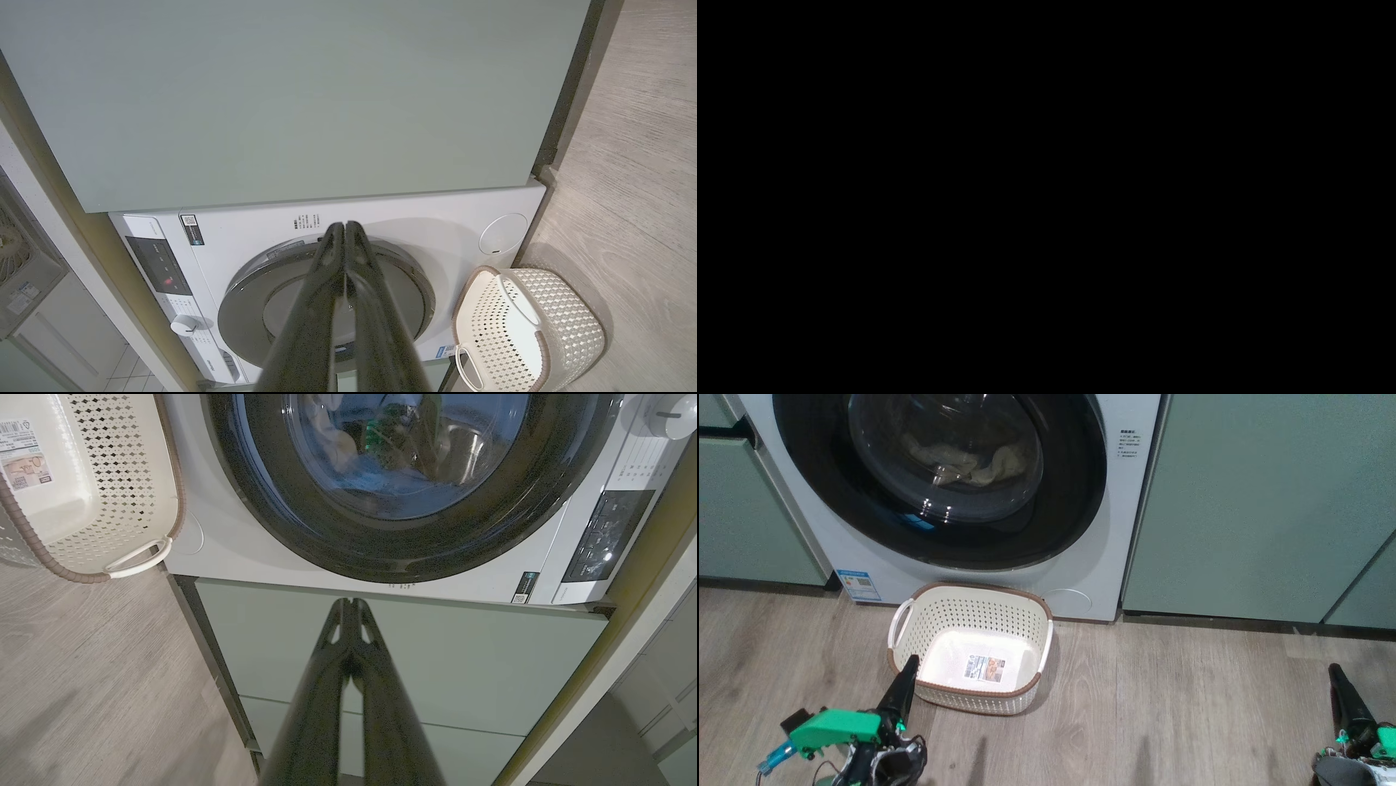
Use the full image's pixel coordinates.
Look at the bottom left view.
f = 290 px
Prompt: What's the physical length of the control panel seen at (607,535)?
Options: 253 mm | 147 mm | 49 mm | 85 mm
Response: 147 mm

Prompt: I want to know how far the control panel seen at (607,535) is from the camera.
Options: 1558 mm | 798 mm | 409 mm | 3040 mm
Response: 409 mm

Prompt: In three-dimensional space, how far apart are the door seen at (388,552) and the control panel seen at (607,535)?
Options: 224 mm | 316 mm
Response: 316 mm

